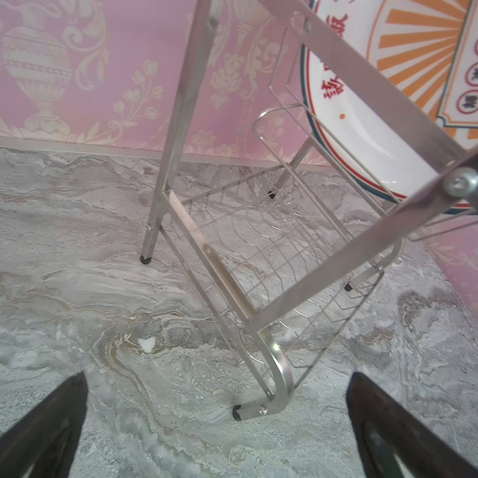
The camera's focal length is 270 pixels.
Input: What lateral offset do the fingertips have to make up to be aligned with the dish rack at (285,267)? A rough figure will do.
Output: Roughly 5 in right for the dish rack at (285,267).
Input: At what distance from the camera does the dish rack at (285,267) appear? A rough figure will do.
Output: 19 in.
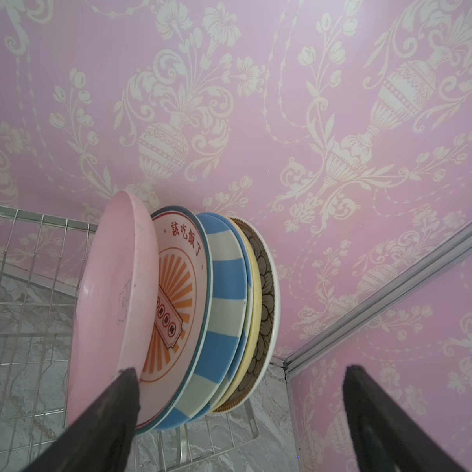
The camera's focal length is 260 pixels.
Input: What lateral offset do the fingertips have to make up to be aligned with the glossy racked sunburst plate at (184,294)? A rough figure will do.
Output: Roughly 2 in left for the glossy racked sunburst plate at (184,294).
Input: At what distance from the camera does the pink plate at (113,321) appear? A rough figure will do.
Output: 10 in.
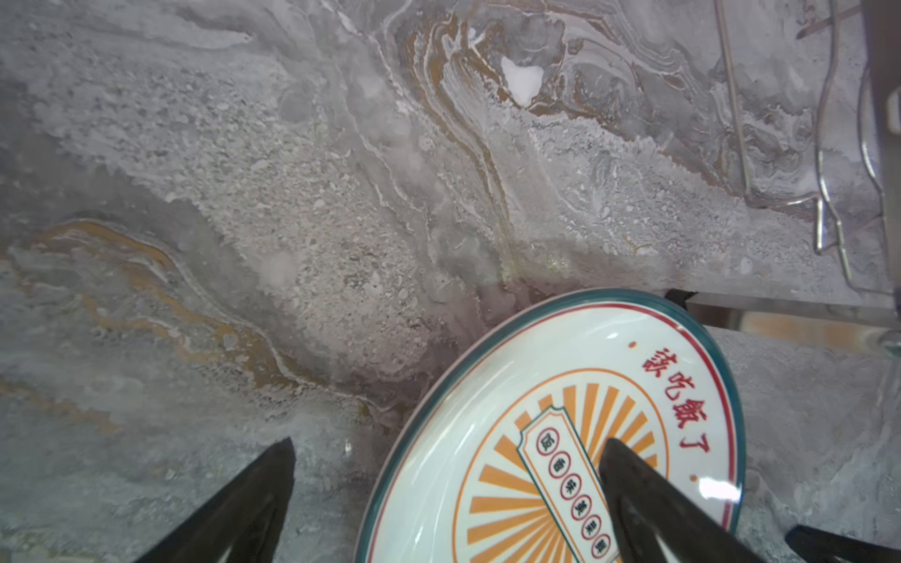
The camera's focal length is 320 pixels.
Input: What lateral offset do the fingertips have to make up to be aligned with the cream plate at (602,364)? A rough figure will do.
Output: Roughly 3 in right for the cream plate at (602,364).
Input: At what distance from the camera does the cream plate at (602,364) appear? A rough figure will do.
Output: 6 in.
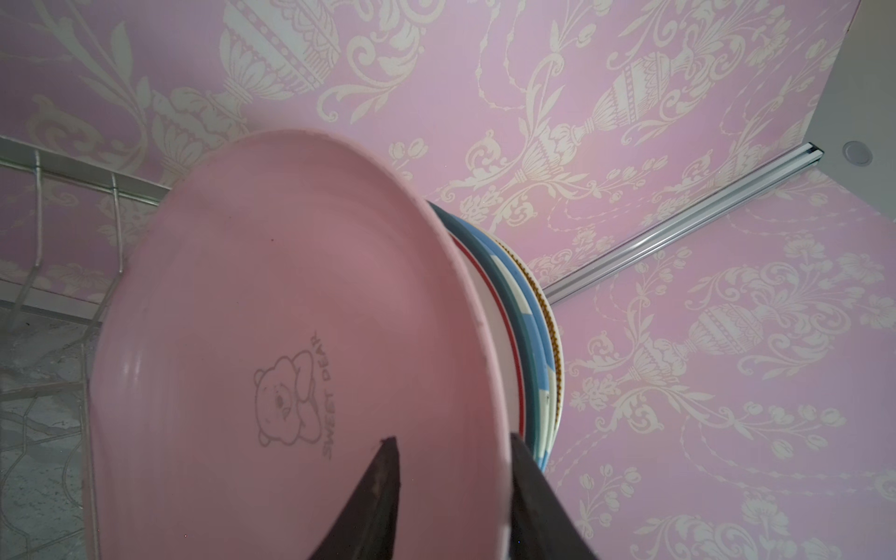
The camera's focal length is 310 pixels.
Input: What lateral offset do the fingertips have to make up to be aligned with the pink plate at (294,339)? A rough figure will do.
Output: Roughly 3 in left for the pink plate at (294,339).
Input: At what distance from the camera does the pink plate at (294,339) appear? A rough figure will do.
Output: 5 in.
